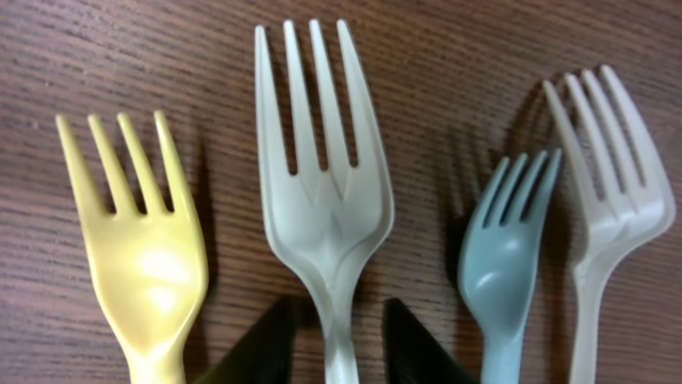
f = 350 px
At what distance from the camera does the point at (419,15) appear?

8.1cm.

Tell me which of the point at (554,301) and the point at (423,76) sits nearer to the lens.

The point at (423,76).

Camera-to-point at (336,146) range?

8.1cm.

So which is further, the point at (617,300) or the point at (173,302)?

The point at (617,300).

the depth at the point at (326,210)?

8.1cm.

